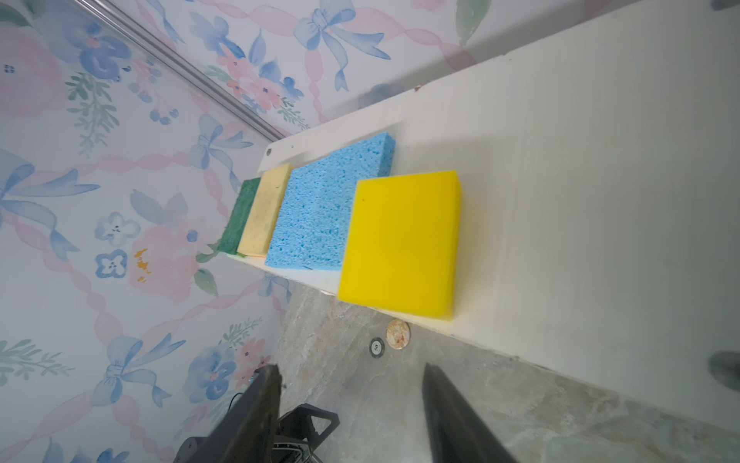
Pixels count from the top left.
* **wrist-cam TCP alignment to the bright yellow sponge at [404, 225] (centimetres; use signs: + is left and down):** [-3.7, -1.5]
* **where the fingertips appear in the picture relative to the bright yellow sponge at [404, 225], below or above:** below
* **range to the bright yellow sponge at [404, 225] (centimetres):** 16.7
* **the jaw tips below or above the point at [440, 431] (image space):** above
